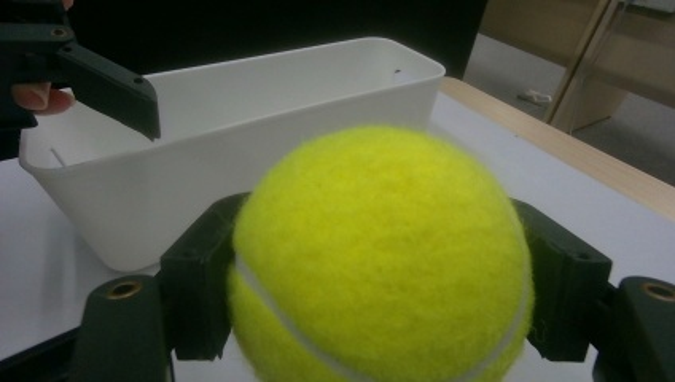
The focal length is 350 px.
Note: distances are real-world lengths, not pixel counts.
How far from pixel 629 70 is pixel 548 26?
365mm

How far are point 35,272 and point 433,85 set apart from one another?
1.016 ft

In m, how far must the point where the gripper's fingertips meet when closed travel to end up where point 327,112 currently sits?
0.13

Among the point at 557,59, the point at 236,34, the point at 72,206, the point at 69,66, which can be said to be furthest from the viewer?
the point at 557,59

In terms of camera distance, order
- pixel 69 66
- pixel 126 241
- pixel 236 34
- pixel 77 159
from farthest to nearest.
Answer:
pixel 236 34, pixel 77 159, pixel 126 241, pixel 69 66

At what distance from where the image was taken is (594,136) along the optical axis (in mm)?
1689

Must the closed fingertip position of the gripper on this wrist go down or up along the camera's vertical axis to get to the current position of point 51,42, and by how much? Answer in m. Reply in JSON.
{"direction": "up", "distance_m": 0.064}

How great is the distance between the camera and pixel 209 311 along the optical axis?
0.205ft

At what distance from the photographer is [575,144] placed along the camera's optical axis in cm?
42.0

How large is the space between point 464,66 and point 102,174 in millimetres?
1402

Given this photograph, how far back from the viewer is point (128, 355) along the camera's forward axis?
0.151ft

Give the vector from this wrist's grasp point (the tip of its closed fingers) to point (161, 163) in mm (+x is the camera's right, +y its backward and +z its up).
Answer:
(-104, -75, 24)

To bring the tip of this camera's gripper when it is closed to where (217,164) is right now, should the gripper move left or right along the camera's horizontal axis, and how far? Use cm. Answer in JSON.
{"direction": "left", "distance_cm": 8.0}

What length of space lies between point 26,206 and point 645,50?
69.12 inches

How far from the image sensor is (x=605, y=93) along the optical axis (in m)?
1.63

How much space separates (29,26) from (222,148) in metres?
0.10

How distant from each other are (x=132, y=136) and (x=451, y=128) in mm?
313

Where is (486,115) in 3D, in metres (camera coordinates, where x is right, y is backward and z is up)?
(0.203, -0.465, 0.103)

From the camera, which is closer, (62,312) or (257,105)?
(62,312)

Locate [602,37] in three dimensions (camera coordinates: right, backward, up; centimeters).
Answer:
(102.8, -132.2, 59.7)

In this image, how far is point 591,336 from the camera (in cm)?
7.0

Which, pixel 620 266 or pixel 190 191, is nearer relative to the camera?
pixel 190 191

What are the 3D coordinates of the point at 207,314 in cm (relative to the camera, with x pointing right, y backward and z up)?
(-2.3, -6.2, -2.2)

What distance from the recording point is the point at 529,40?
1.57 metres

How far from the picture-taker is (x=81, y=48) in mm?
131

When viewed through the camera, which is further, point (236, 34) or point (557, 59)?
point (557, 59)

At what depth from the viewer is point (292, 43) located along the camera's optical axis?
108.0 cm
